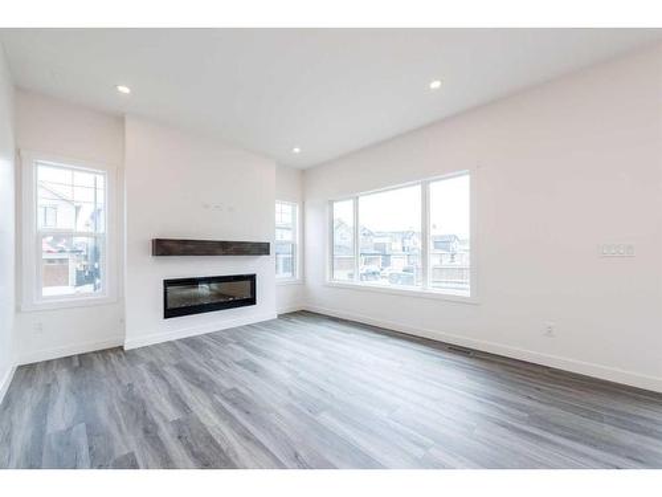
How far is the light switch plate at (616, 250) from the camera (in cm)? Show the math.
Endpoints: (598, 250), (634, 250)
Actual span ≈ 32.2 cm
Span in pixels = 634 - 598 = 36 px
Focal length ≈ 280 px
Depth = focal length × actual span / span in pixels = 280 × 32.2 / 36 = 250.4 cm
